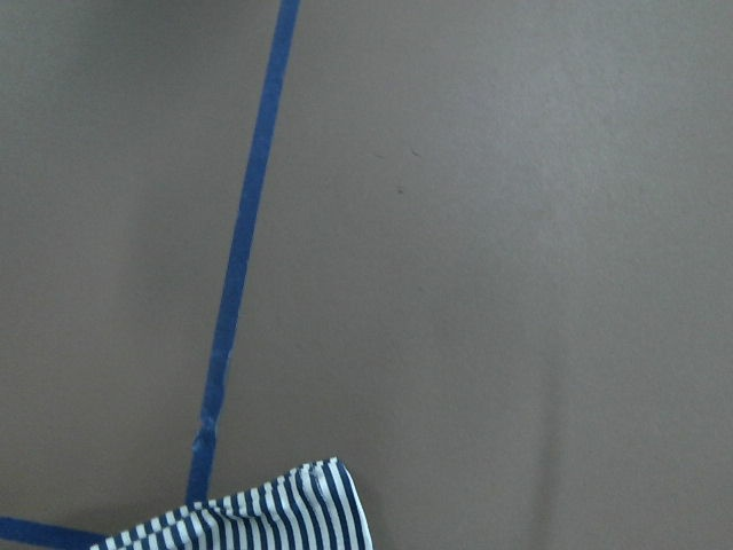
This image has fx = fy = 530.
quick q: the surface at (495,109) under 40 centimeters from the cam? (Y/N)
Y

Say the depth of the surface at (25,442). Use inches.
Approximately 9.6 inches.

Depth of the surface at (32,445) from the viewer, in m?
I'd say 0.244 meters.

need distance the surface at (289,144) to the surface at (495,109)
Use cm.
It's about 10.6 centimeters.

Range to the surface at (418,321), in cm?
About 25.2 centimeters from the camera.

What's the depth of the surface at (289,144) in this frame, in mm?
268 millimeters.

